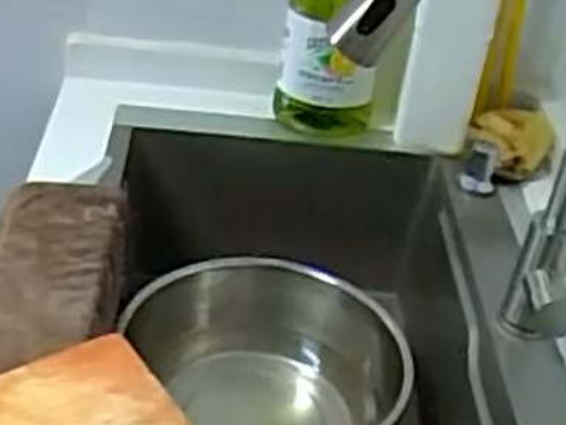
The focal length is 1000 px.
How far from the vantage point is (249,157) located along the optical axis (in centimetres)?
114.4

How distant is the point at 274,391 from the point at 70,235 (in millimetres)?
287

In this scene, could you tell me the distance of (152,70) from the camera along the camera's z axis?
117.0 cm

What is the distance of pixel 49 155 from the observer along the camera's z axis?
1230 millimetres

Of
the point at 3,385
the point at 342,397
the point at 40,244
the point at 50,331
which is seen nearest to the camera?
the point at 3,385

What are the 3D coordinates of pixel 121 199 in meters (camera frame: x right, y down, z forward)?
(-0.159, -0.012, 0.990)

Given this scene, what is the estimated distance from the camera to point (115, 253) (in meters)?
0.95

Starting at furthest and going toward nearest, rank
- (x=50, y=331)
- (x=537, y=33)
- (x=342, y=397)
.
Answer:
1. (x=537, y=33)
2. (x=342, y=397)
3. (x=50, y=331)

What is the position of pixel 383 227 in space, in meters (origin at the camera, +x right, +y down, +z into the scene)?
(0.119, 0.018, 1.166)

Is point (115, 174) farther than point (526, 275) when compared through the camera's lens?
Yes

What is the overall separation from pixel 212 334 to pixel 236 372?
0.05 m

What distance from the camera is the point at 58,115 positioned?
121.0cm

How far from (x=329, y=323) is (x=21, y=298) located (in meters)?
0.34

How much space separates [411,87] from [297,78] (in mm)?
134

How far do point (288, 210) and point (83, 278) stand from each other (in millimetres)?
349

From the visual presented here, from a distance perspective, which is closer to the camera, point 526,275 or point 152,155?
point 526,275

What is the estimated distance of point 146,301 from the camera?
1057 millimetres

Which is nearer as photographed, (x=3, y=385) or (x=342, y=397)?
(x=3, y=385)

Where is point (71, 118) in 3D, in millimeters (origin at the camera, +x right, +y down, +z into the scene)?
(-254, -113, 1208)

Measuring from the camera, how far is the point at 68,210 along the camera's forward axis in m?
0.95

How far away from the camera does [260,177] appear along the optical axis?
1.16 meters

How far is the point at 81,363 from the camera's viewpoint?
750 mm

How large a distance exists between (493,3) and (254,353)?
46.3cm
